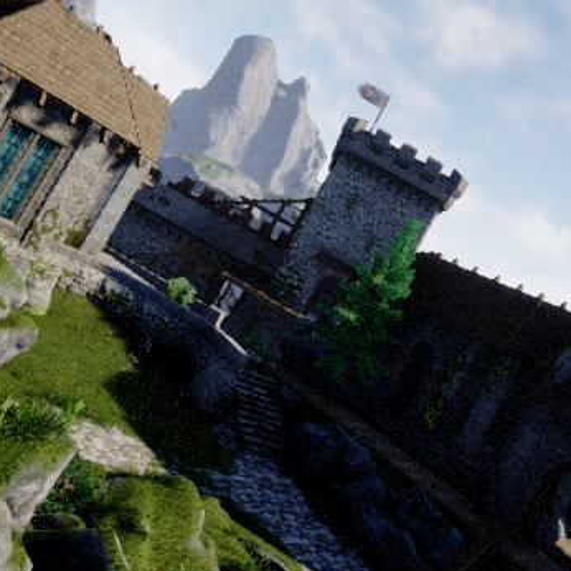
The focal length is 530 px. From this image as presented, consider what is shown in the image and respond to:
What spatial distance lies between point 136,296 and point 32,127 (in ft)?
28.0

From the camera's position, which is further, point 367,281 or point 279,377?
point 367,281

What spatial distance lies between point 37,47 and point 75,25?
7.24 ft

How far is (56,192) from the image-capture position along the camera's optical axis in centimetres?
2081

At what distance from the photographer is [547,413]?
1966cm

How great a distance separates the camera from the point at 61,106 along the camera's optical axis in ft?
65.1

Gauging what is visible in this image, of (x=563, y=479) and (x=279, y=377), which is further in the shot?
(x=563, y=479)

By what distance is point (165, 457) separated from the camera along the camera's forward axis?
1608cm

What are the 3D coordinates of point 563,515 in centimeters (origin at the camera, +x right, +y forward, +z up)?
(1431, 2766, -1165)

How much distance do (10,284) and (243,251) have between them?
32.5 metres

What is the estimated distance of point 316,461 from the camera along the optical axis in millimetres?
20278

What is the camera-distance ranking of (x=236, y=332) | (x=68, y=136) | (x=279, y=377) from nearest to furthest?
(x=68, y=136) → (x=279, y=377) → (x=236, y=332)

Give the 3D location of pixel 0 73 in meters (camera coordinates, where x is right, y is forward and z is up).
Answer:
(-9.78, 18.06, 7.39)

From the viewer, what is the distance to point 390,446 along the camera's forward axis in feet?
74.6

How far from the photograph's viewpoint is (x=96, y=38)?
68.6 ft

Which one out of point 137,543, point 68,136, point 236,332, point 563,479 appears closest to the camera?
point 137,543

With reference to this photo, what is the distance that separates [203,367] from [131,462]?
321 inches

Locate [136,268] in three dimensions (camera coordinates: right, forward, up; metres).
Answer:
(-9.55, 34.50, 1.30)

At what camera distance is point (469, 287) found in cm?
2727

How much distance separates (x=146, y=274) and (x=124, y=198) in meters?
9.32

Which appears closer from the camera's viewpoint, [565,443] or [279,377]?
[565,443]

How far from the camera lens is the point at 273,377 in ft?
80.8

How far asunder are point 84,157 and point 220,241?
2615cm
